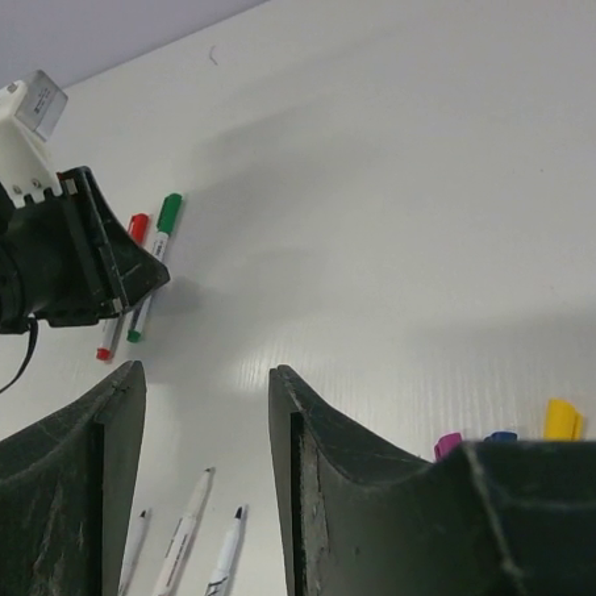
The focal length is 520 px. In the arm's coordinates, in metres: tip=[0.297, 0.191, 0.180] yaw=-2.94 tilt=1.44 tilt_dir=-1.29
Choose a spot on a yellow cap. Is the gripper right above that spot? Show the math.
Yellow cap: pixel (563, 421)
Spot straight below the gripper: (383, 486)
Error right in the image ≈ 0.090 m
Error up in the image ≈ 0.018 m
Image right, in the arm's axes = (cos(yaw), sin(yaw)) = (cos(-2.94), sin(-2.94)) = (-0.980, -0.200)
Image up, in the arm's axes = (-sin(yaw), cos(yaw)) = (0.200, -0.980)
Move = error right × image right + error up × image up = 0.090 × (-0.980, -0.200) + 0.018 × (0.200, -0.980) = (-0.085, -0.036) m
Target = tip + move = (0.297, 0.191) + (-0.085, -0.036) = (0.212, 0.155) m
Length of the move = √((-0.085)² + (-0.036)²) = 0.092 m
Lined up (within 0.02 m)? 0.092 ≥ 0.02, so no
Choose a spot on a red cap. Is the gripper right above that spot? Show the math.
Red cap: pixel (140, 223)
Spot straight below the gripper: (383, 486)
Error right in the image ≈ -0.178 m
Error up in the image ≈ 0.246 m
Image right, in the arm's axes = (cos(yaw), sin(yaw)) = (cos(-2.94), sin(-2.94)) = (-0.980, -0.200)
Image up, in the arm's axes = (-sin(yaw), cos(yaw)) = (0.200, -0.980)
Move = error right × image right + error up × image up = -0.178 × (-0.980, -0.200) + 0.246 × (0.200, -0.980) = (0.224, -0.205) m
Target = tip + move = (0.297, 0.191) + (0.224, -0.205) = (0.521, -0.014) m
Length of the move = √(0.224² + (-0.205)²) = 0.304 m
Lined up (within 0.02 m)? 0.304 ≥ 0.02, so no
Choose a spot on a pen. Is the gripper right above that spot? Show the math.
Pen: pixel (215, 591)
Spot straight below the gripper: (383, 486)
Error right in the image ≈ -0.102 m
Error up in the image ≈ -0.048 m
Image right, in the arm's axes = (cos(yaw), sin(yaw)) = (cos(-2.94), sin(-2.94)) = (-0.980, -0.200)
Image up, in the arm's axes = (-sin(yaw), cos(yaw)) = (0.200, -0.980)
Move = error right × image right + error up × image up = -0.102 × (-0.980, -0.200) + (-0.048) × (0.200, -0.980) = (0.090, 0.067) m
Target = tip + move = (0.297, 0.191) + (0.090, 0.067) = (0.387, 0.258) m
Length of the move = √(0.090² + 0.067²) = 0.112 m
Lined up (within 0.02 m)? 0.112 ≥ 0.02, so no
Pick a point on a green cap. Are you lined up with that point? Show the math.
Green cap: pixel (171, 204)
Spot straight below the gripper: (383, 486)
Error right in the image ≈ -0.144 m
Error up in the image ≈ 0.252 m
Image right, in the arm's axes = (cos(yaw), sin(yaw)) = (cos(-2.94), sin(-2.94)) = (-0.980, -0.200)
Image up, in the arm's axes = (-sin(yaw), cos(yaw)) = (0.200, -0.980)
Move = error right × image right + error up × image up = -0.144 × (-0.980, -0.200) + 0.252 × (0.200, -0.980) = (0.192, -0.218) m
Target = tip + move = (0.297, 0.191) + (0.192, -0.218) = (0.489, -0.027) m
Length of the move = √(0.192² + (-0.218)²) = 0.290 m
Lined up (within 0.02 m)? 0.290 ≥ 0.02, so no
